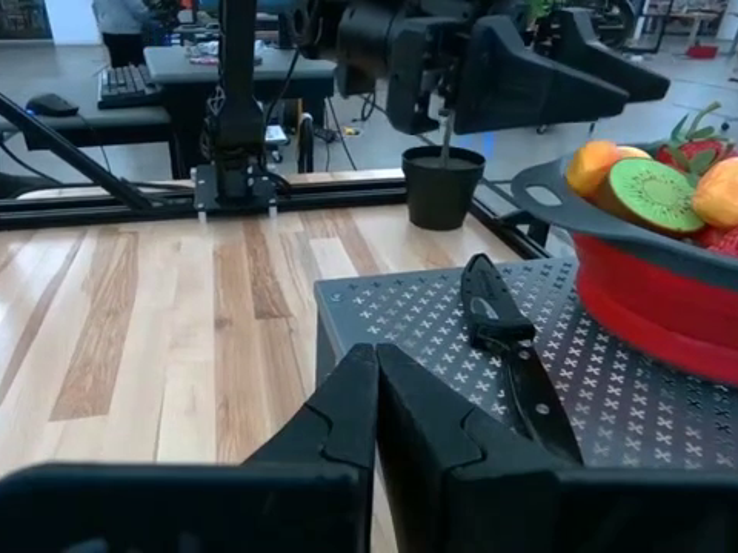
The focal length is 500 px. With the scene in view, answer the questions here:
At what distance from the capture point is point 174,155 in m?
1.121

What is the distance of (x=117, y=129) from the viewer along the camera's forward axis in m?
1.025

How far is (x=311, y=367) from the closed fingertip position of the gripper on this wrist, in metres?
0.365

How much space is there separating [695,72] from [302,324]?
21.069 feet

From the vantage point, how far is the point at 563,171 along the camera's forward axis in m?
0.298

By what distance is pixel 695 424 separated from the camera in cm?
23.9

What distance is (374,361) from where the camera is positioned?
9.2 cm

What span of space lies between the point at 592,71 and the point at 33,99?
1.109m

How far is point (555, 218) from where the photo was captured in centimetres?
24.3

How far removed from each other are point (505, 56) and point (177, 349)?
379 mm

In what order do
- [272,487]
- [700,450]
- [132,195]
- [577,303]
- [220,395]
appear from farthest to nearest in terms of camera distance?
[132,195] → [220,395] → [577,303] → [700,450] → [272,487]

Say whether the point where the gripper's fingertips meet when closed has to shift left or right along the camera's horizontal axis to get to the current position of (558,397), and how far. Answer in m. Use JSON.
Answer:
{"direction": "right", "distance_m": 0.083}

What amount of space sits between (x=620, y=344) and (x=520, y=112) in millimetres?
139

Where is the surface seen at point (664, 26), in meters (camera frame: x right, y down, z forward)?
(3.125, -2.653, 5.555)

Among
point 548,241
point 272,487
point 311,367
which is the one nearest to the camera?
point 272,487

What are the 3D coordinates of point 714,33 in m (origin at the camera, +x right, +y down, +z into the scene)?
(3.523, -2.500, 5.416)

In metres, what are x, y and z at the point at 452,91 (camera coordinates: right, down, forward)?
(0.045, -0.100, 0.275)

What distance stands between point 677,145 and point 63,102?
1125 mm

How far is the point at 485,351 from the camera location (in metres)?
0.280

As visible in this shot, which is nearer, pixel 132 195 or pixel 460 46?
pixel 460 46

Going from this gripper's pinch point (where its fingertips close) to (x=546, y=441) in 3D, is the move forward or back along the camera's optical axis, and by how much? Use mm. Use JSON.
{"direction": "forward", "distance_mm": 99}

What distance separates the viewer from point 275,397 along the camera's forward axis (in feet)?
1.399

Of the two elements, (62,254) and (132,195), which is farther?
(132,195)

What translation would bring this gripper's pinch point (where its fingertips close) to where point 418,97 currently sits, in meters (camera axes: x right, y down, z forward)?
(0.023, -0.110, 0.147)

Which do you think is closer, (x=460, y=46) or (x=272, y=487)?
(x=272, y=487)

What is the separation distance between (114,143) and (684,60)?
6345 mm

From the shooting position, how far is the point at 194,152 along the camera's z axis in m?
1.118
